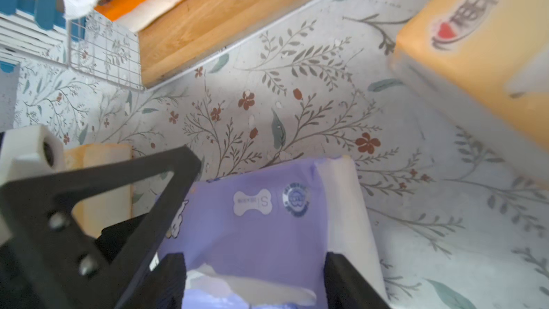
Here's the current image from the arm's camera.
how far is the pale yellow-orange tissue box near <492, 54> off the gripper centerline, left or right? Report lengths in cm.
right 9.8

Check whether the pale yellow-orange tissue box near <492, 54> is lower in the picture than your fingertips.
no

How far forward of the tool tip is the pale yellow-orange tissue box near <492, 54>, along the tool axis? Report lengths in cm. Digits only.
3.9

